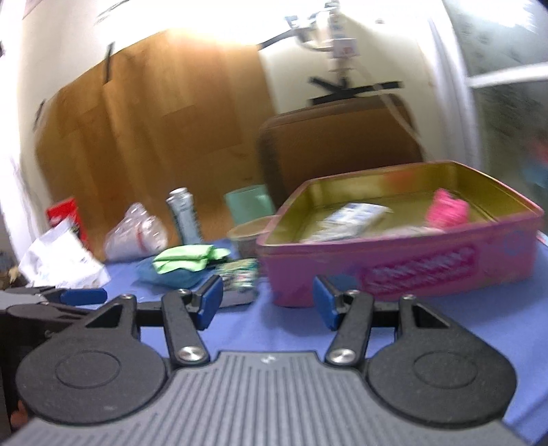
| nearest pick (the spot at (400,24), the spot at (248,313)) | spot at (248,313) |
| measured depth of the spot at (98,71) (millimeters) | 494 |
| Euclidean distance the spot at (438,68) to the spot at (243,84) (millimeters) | 471 |
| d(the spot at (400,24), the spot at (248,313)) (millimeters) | 703 |
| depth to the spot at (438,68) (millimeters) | 422 |
